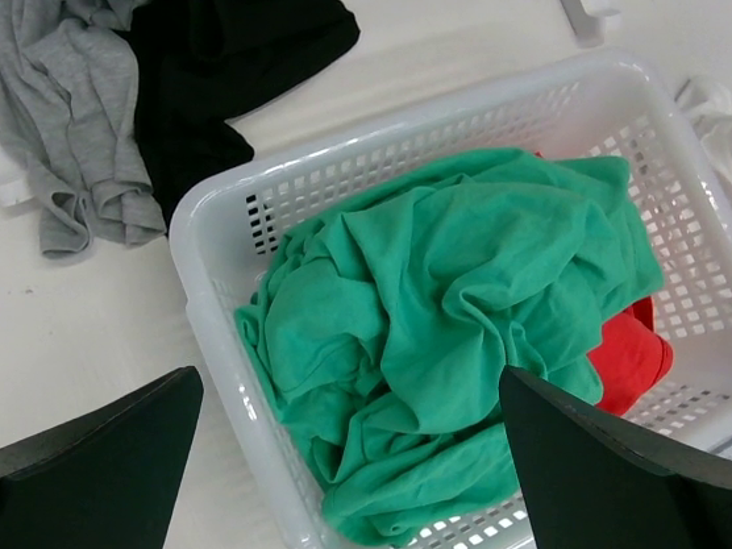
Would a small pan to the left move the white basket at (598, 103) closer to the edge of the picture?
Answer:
yes
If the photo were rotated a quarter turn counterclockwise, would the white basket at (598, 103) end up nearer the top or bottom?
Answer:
top
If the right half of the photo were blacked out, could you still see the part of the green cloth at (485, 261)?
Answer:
no
